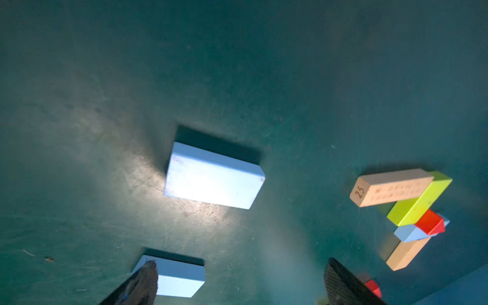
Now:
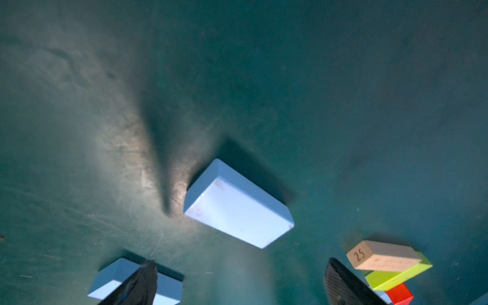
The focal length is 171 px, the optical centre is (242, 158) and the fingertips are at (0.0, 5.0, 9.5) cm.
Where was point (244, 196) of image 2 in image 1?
[206, 164]
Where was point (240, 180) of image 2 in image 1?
[197, 152]
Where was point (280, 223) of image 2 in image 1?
[251, 178]
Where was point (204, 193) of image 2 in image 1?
[169, 171]
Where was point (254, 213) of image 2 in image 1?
[221, 177]
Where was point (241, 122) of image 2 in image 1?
[178, 105]
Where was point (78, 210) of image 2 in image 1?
[93, 221]
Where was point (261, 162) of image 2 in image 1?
[214, 132]
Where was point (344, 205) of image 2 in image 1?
[315, 146]
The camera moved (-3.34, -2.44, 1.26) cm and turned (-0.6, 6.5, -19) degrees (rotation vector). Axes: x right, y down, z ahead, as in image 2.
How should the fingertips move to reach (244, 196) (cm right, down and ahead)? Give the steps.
Same point in image 1: (206, 164)
Lens distortion: small
Without the rotation = (206, 164) rotated by (0.6, -6.5, 19) degrees = (186, 147)
Parallax in x = 186 − 244 = -58 px
Pixels from centre = 186 − 242 = -56 px
Depth = (focal length × move right − pixels from centre × move ahead) ÷ parallax = (171 × (-3.34) − (-56) × 1.26) ÷ (-58) = (-571.14 − (-70.56)) ÷ (-58) = -500.58 ÷ (-58) = 8.6 cm
Right of the camera = (x − centre x) × depth ÷ focal length = (244 − 242) × 8.6 ÷ 171 = 0.1 cm
Down from the camera = (y − centre y) × depth ÷ focal length = (196 − 158) × 8.6 ÷ 171 = 1.9 cm
Offset = (right, down, depth) − fingertips = (0.1, 1.9, 8.6) − (0.0, 5.0, 9.5) = (0.1, -3.1, -0.9) cm
Between the fingers? no
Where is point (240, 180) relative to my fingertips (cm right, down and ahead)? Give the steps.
Same point in image 1: (197, 152)
Lens distortion: small
Without the rotation = (197, 152) rotated by (0.6, -6.5, 19) degrees = (181, 132)
Parallax in x = 181 − 240 = -59 px
Pixels from centre = 181 − 242 = -61 px
Depth = (focal length × move right − pixels from centre × move ahead) ÷ parallax = (171 × (-3.34) − (-61) × 1.26) ÷ (-59) = (-571.14 − (-76.86)) ÷ (-59) = -494.28 ÷ (-59) = 8.4 cm
Right of the camera = (x − centre x) × depth ÷ focal length = (240 − 242) × 8.4 ÷ 171 = -0.1 cm
Down from the camera = (y − centre y) × depth ÷ focal length = (180 − 158) × 8.4 ÷ 171 = 1.1 cm
Offset = (right, down, depth) − fingertips = (-0.1, 1.1, 8.4) − (0.0, 5.0, 9.5) = (-0.1, -3.9, -1.1) cm
Between the fingers? no
